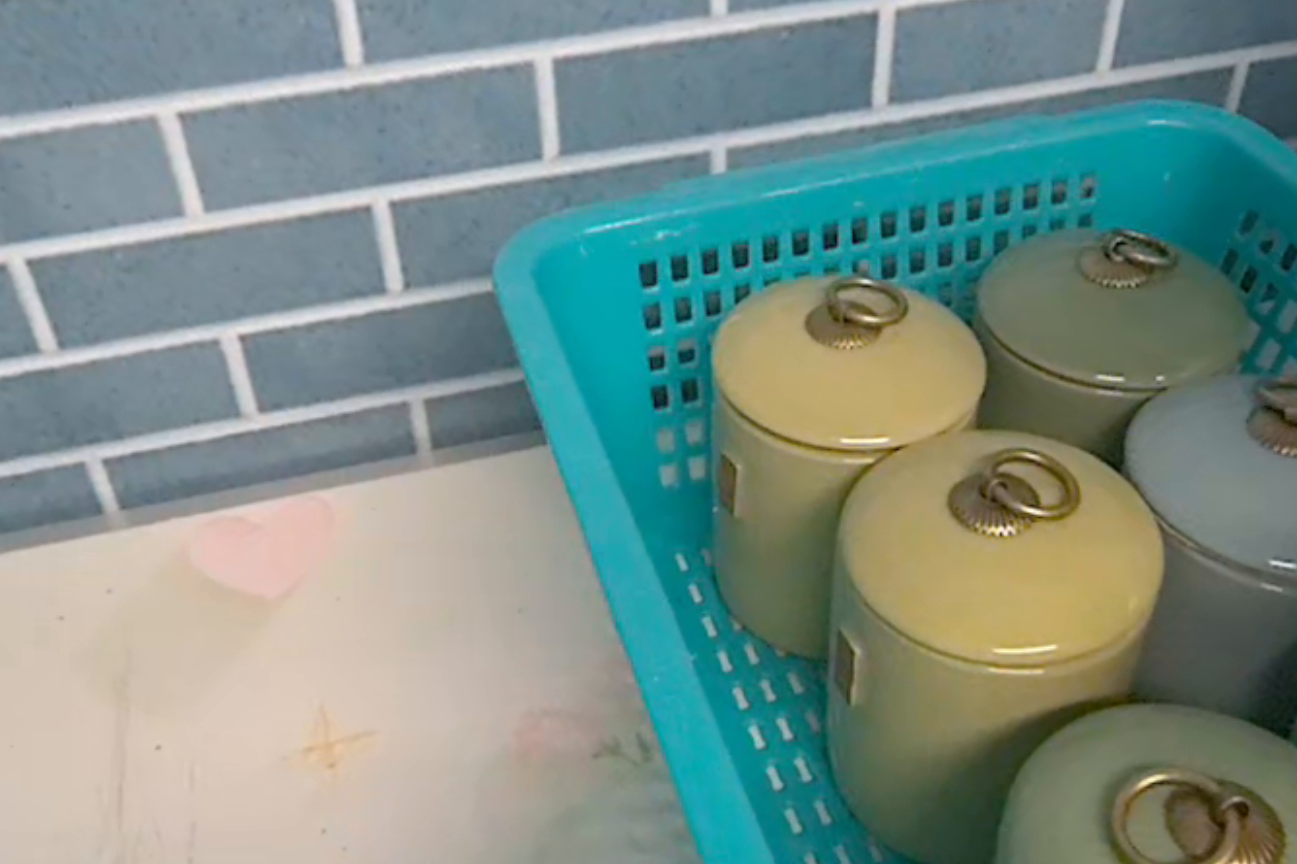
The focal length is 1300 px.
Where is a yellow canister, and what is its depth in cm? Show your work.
Position in the image: (853, 367)
Edges: (715, 572), (901, 285)
Apparent span = sqrt((901 - 715)^2 + (572 - 285)^2) = 342 px
Physical span ≈ 10.2 cm
Depth = focal length * physical span / apparent span = 1300 * 10.2 / 342 = 38.8 cm
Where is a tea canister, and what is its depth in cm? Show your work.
Position in the image: (997, 544)
Edges: (831, 624), (1128, 682)
Apparent span = sqrt((1128 - 831)^2 + (682 - 624)^2) = 303 px
Physical span ≈ 7.2 cm
Depth = focal length * physical span / apparent span = 1300 * 7.2 / 303 = 30.9 cm
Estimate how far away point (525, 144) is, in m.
0.465
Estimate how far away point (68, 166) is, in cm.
43.1
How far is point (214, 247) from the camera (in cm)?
46.1
